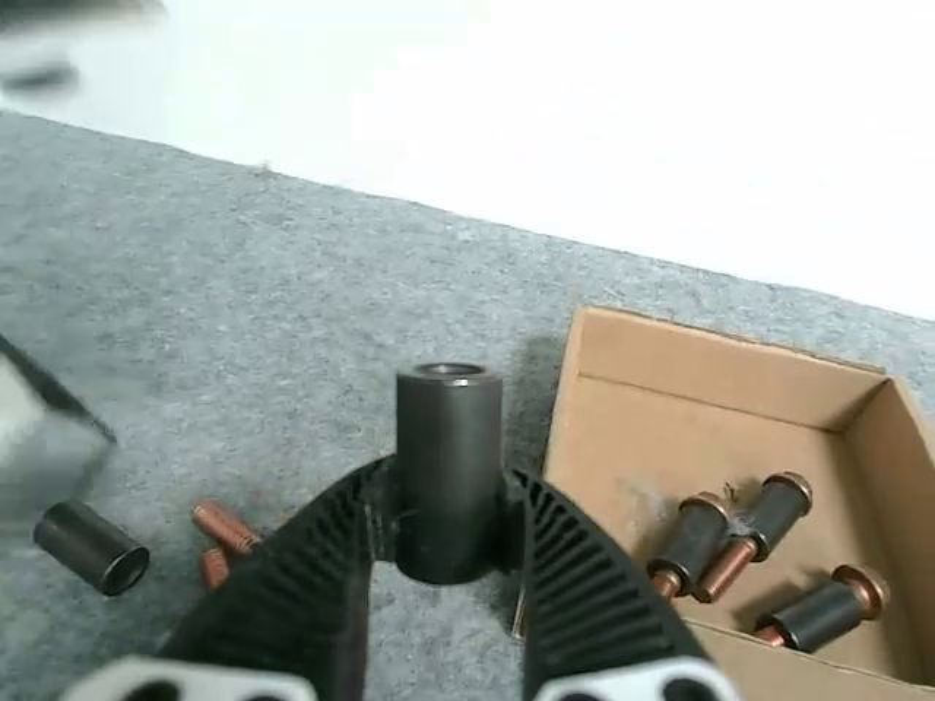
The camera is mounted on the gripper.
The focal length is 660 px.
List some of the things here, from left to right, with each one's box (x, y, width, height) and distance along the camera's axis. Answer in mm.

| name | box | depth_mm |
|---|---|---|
| copper bolt | [191, 499, 71, 56] | 232 |
| copper bolt | [200, 548, 29, 43] | 221 |
| cardboard box | [545, 308, 390, 393] | 319 |
| copper bolt | [652, 570, 30, 32] | 236 |
| copper bolt | [694, 537, 64, 66] | 247 |
| copper bolt | [754, 627, 32, 20] | 226 |
| copper bolt | [831, 565, 60, 56] | 236 |

